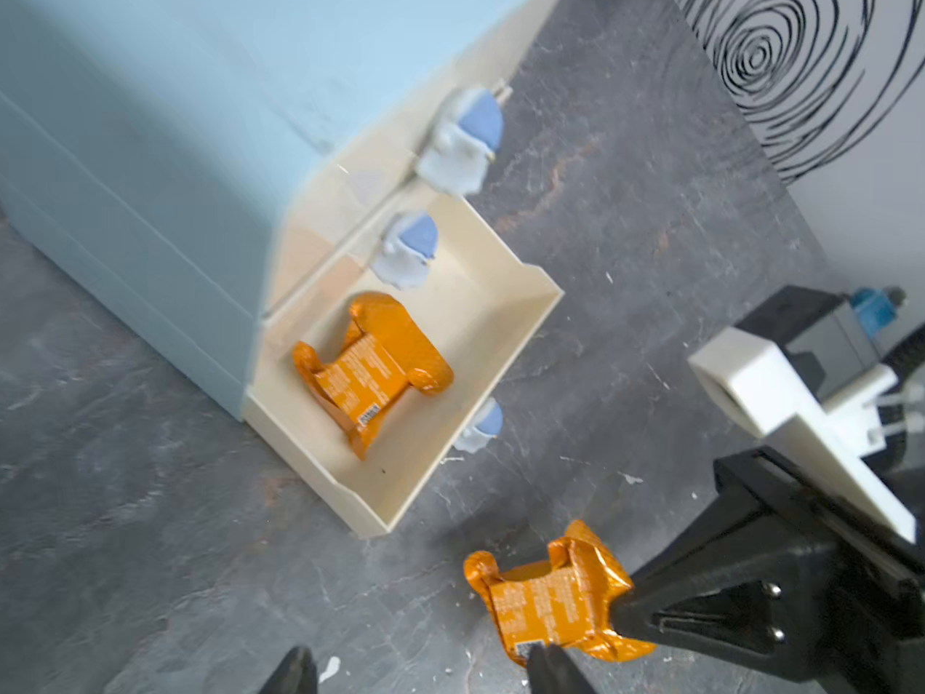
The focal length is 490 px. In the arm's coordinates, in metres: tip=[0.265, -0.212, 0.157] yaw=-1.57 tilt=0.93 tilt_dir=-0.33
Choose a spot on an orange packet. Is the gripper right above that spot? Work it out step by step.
Orange packet: at (551, 599)
Where the gripper would land: (291, 631)
Error right in the image ≈ 0.106 m
Error up in the image ≈ 0.013 m
Image right, in the arm's axes = (cos(yaw), sin(yaw)) = (cos(-1.57), sin(-1.57)) = (0.001, -1.000)
Image up, in the arm's axes = (-sin(yaw), cos(yaw)) = (1.000, 0.001)
Move = error right * image right + error up * image up = 0.106 * (0.001, -1.000) + 0.013 * (1.000, 0.001) = (0.013, -0.106) m
Goal = tip + move = (0.265, -0.212) + (0.013, -0.106) = (0.278, -0.318) m
Length of the move = sqrt(0.013^2 + (-0.106)^2) = 0.107 m
Lined up (within 0.02 m)? 0.107 >= 0.02, so no
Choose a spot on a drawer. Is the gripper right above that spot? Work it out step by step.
Drawer: at (483, 302)
Where the gripper would land: (291, 631)
Error right in the image ≈ 0.104 m
Error up in the image ≈ 0.182 m
Image right, in the arm's axes = (cos(yaw), sin(yaw)) = (cos(-1.57), sin(-1.57)) = (0.001, -1.000)
Image up, in the arm's axes = (-sin(yaw), cos(yaw)) = (1.000, 0.001)
Move = error right * image right + error up * image up = 0.104 * (0.001, -1.000) + 0.182 * (1.000, 0.001) = (0.182, -0.104) m
Goal = tip + move = (0.265, -0.212) + (0.182, -0.104) = (0.447, -0.316) m
Length of the move = sqrt(0.182^2 + (-0.104)^2) = 0.210 m
Lined up (within 0.02 m)? 0.210 >= 0.02, so no
